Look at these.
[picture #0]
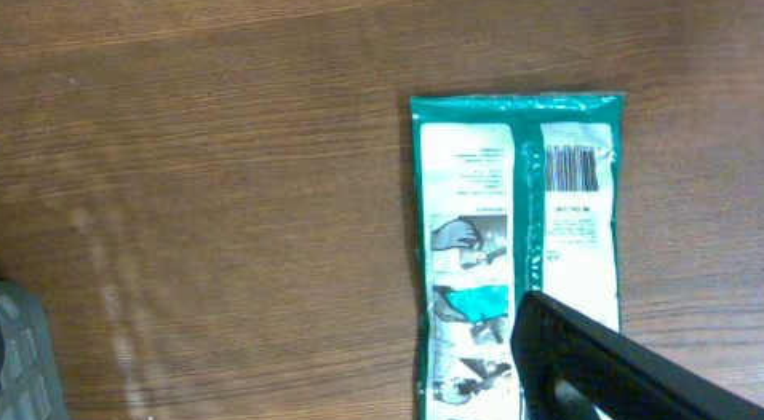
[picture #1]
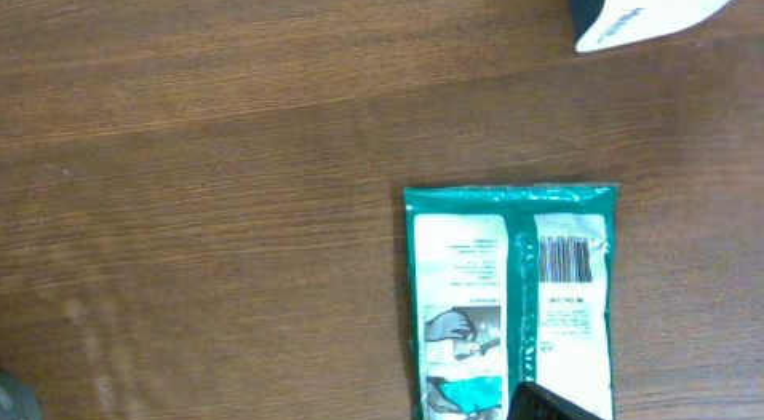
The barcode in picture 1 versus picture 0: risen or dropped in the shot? dropped
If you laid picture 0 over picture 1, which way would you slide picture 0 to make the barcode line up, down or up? down
